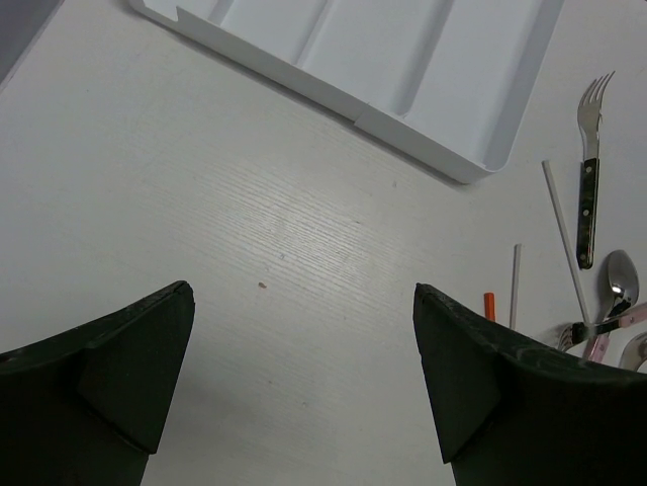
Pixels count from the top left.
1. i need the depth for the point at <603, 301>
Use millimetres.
402 mm
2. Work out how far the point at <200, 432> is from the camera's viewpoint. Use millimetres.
312 mm
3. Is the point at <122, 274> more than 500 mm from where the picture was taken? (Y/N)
N
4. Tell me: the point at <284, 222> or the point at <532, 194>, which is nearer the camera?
the point at <284, 222>
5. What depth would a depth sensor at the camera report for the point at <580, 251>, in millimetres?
400 mm
